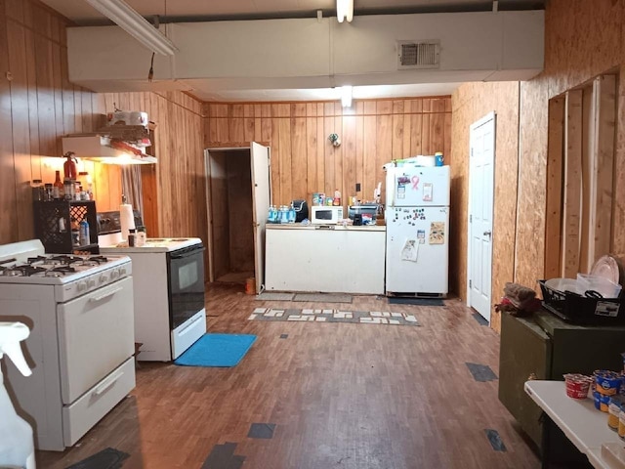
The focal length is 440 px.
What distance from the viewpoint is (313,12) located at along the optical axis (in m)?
3.41

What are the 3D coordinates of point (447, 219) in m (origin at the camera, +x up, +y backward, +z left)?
(0.19, -5.53, -1.70)

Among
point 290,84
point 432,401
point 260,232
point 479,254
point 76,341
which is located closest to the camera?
point 76,341

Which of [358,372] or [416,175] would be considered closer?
[358,372]

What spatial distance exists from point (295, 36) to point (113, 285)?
7.42 feet

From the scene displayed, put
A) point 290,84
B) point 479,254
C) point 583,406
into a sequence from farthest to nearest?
point 479,254
point 290,84
point 583,406

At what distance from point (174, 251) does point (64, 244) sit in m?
0.77

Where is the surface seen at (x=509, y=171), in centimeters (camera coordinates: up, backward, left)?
(56, -392, -175)

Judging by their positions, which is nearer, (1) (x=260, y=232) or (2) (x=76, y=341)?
(2) (x=76, y=341)

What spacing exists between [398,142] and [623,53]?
163 inches

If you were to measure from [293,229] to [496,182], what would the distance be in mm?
2657

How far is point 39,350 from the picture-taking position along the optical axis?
2.25 meters

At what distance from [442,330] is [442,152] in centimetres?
293

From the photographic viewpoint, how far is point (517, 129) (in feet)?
12.3

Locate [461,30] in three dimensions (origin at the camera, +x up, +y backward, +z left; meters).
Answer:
(1.52, -3.29, -1.11)

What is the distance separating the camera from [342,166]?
255 inches

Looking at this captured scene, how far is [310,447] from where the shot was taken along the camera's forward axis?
2336 millimetres

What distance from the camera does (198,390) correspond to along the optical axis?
3047 millimetres

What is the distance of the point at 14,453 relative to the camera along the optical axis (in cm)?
132

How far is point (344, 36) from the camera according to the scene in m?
3.38

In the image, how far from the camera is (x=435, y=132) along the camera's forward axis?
6285mm

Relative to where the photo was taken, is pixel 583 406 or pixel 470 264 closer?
pixel 583 406

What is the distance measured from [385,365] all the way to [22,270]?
2540 millimetres
